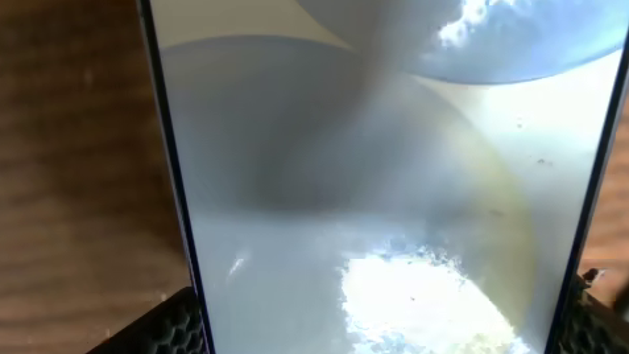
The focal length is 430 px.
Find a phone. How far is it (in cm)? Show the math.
Location: (393, 61)
Opposite edges: (170, 160), (606, 158)
Span in the image = √((606 - 170)² + (160 - 158)²) = 436 px
True span ≈ 7.5 cm
Depth = focal length · true span / span in the image = 430 · 7.5 / 436 = 7.4 cm
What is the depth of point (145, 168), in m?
0.090
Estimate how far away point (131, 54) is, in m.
0.079
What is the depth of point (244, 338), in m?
0.091
